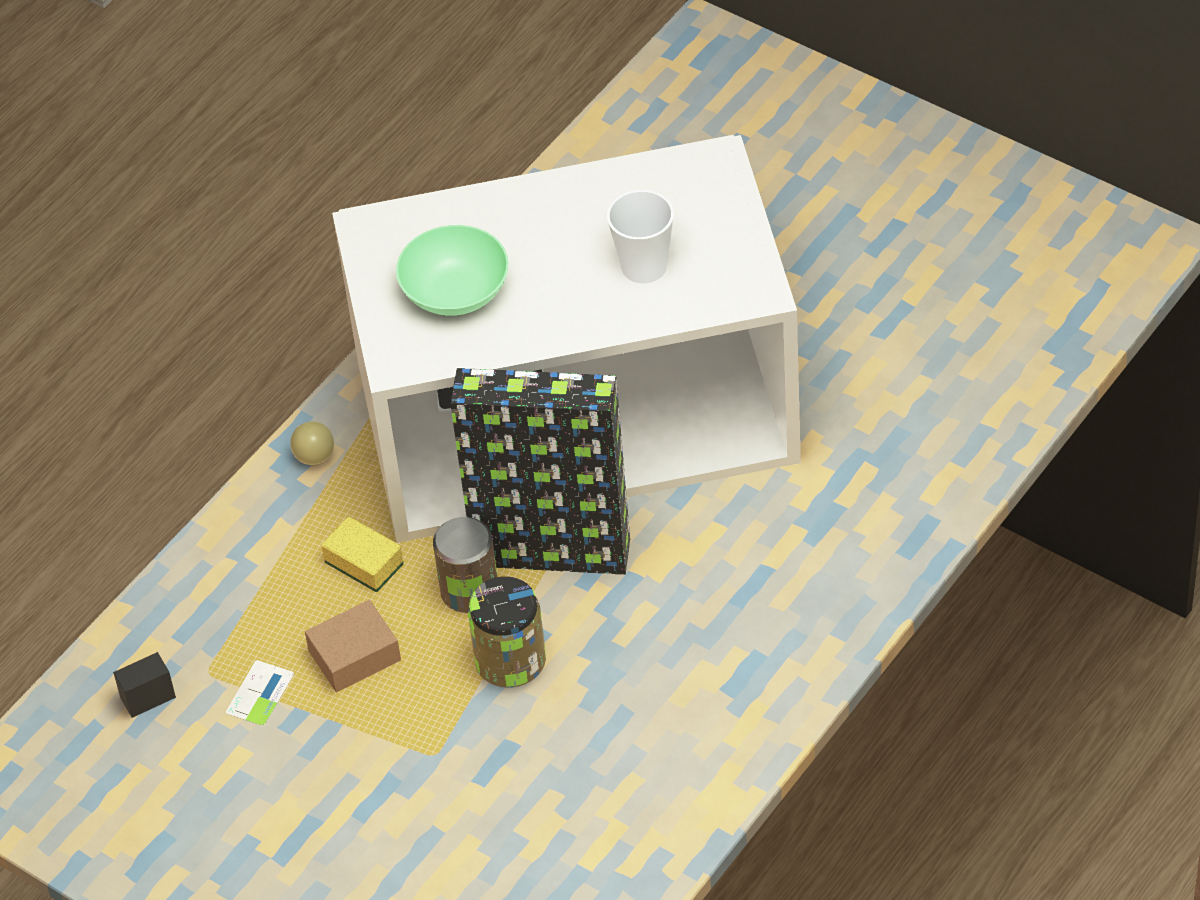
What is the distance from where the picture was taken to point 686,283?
4.50 meters

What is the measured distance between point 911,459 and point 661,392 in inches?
13.40

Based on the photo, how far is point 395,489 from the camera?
4.57 metres

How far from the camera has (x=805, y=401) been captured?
4.76 metres

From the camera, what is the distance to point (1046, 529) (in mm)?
5628

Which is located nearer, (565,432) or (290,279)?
(565,432)

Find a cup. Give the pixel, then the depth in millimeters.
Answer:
(641, 234), 4517 millimeters

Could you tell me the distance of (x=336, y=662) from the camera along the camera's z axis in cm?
448.2

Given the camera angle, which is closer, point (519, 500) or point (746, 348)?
point (519, 500)

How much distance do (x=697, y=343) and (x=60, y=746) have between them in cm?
99.6

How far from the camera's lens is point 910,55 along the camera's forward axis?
16.529ft

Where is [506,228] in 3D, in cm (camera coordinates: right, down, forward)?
(-11.8, -27.9, 457.4)

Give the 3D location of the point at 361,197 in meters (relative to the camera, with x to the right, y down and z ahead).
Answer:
(-0.408, -0.432, 6.223)

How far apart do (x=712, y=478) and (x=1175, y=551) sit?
42.05 inches

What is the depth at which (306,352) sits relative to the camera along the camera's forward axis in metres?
6.01

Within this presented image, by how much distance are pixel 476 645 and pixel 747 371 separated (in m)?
0.58

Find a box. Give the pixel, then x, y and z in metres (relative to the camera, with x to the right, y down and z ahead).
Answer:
[544,467], at (-0.068, 0.021, 4.441)

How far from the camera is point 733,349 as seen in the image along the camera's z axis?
479.7 centimetres
